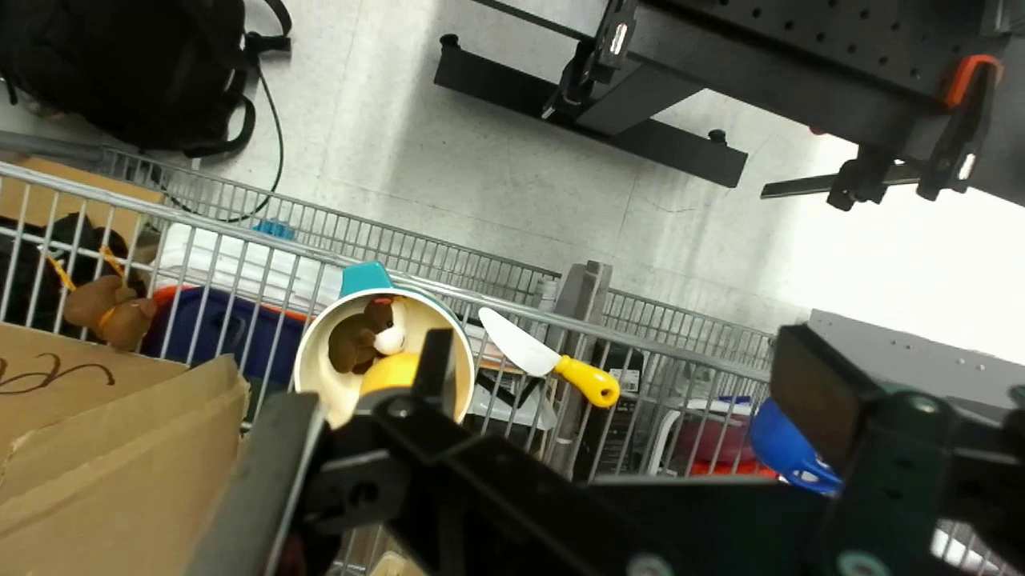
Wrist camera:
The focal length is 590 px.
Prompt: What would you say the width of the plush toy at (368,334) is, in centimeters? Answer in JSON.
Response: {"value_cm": 3.6}

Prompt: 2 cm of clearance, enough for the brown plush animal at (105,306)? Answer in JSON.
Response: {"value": false}

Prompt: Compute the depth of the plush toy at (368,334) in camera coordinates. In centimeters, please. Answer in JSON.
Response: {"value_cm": 41.5}

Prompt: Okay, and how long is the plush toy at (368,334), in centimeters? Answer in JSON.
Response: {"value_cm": 6.1}

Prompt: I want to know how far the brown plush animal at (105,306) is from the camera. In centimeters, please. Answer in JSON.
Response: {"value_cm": 42.6}

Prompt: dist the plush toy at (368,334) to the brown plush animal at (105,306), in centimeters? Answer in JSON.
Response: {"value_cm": 19.5}

